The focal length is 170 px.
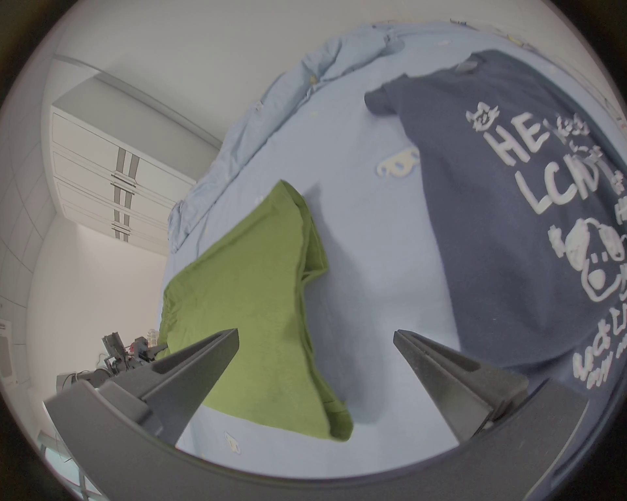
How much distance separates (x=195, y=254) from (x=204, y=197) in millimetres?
234

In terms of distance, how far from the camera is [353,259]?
14.5cm

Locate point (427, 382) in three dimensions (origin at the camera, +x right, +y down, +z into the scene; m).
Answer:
(0.049, 0.057, 0.052)

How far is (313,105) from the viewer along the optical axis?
32.4cm

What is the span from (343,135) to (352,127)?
18mm

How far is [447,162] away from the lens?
0.102 metres

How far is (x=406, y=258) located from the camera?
0.118m

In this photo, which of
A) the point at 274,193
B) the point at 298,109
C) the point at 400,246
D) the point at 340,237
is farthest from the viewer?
the point at 298,109

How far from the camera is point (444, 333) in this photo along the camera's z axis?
0.085m

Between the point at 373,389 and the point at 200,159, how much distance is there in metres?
1.582

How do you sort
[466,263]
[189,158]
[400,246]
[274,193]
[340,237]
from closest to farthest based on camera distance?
[466,263]
[400,246]
[340,237]
[274,193]
[189,158]

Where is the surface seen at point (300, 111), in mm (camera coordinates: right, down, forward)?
(-35, -358, 361)

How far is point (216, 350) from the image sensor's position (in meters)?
0.067

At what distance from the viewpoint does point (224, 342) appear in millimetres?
75

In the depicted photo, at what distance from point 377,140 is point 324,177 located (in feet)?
0.260

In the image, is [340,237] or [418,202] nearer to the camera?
[418,202]

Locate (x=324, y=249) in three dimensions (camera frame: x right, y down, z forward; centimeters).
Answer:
(1.0, -0.1, 16.8)

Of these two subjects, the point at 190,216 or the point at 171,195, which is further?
the point at 171,195

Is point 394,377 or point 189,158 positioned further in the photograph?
point 189,158

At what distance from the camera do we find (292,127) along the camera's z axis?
34.2 cm

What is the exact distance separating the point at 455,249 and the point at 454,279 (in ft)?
0.064

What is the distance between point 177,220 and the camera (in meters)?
0.804

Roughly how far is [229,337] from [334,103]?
0.397m
